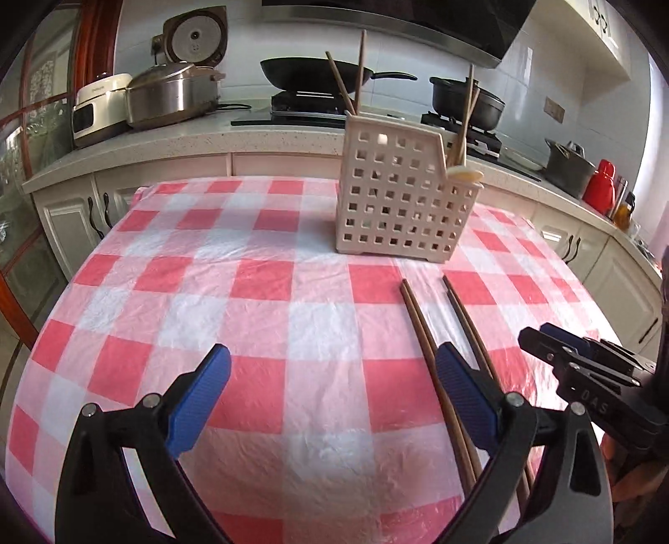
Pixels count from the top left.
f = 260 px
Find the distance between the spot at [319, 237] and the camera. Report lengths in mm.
Around 306 mm
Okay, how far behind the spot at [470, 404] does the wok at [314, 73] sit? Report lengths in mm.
Around 391 mm
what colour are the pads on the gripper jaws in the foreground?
The pads are blue.
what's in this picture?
A kitchen with a checked cloth on a table, a perforated plastic basket and some chopsticks on it, pots and pans on the counter behind, and black gripper jaws in the foreground.
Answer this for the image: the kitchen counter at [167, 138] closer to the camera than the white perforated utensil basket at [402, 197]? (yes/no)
No
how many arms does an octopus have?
eight
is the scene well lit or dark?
bright and well lit
